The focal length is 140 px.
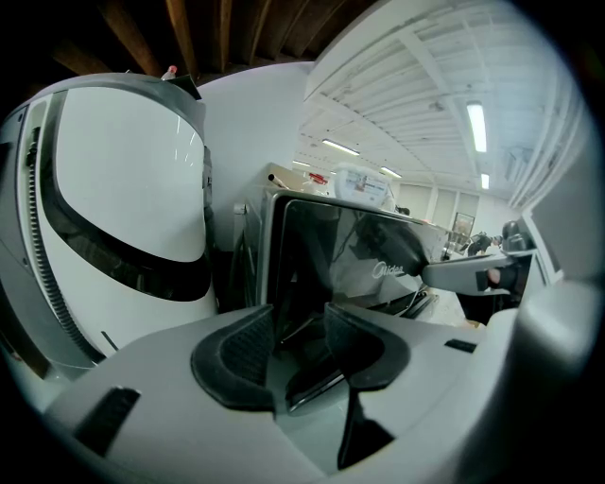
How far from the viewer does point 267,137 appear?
1.228m

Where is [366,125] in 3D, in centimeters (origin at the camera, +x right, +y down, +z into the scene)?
(132.6, -231.5, 229.8)

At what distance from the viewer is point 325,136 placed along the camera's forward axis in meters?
3.166

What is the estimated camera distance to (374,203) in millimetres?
371

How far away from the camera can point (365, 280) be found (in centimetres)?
12.6

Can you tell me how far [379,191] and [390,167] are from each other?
5.341m

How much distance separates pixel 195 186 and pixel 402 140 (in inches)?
154.40

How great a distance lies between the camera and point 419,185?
4479 millimetres

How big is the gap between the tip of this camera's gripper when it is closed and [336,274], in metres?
0.032

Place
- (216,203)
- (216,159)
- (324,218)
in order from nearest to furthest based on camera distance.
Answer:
1. (324,218)
2. (216,159)
3. (216,203)

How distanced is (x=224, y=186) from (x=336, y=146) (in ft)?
10.125

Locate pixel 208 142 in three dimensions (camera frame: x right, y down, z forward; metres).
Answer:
(-0.803, -0.839, 0.968)

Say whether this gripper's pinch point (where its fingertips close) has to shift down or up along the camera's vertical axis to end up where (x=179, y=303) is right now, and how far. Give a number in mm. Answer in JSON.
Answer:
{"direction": "down", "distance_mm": 79}

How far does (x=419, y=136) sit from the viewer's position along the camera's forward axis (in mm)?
2011

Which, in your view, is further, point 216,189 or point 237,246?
point 216,189

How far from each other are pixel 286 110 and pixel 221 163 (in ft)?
2.895

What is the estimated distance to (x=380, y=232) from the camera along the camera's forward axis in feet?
0.394

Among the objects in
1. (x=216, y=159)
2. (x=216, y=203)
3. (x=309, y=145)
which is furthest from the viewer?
(x=309, y=145)

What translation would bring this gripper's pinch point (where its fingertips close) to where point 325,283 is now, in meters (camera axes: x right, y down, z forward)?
(0.012, -0.016, 0.005)

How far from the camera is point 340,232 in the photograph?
0.111m

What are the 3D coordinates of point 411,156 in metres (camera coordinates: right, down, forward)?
(3.014, -2.251, 2.990)

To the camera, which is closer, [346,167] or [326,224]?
[326,224]

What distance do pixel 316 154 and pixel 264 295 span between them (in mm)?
4895

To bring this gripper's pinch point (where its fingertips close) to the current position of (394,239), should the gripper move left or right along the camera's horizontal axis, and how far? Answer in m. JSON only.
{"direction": "right", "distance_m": 0.084}

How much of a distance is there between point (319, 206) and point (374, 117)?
3180 millimetres

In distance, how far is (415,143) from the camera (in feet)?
7.577

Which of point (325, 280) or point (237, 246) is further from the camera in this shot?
point (237, 246)
